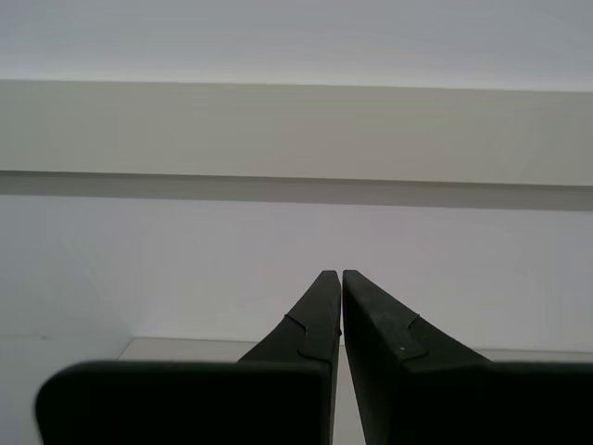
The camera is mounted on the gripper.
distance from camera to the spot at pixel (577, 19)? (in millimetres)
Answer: about 432 mm
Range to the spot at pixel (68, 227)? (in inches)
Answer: about 21.4 in
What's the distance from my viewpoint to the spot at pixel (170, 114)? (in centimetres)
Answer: about 44.0 cm
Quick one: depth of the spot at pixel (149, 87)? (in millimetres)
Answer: about 429 mm
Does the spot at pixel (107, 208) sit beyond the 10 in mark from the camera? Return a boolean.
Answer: true
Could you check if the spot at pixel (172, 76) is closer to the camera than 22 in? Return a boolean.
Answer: true
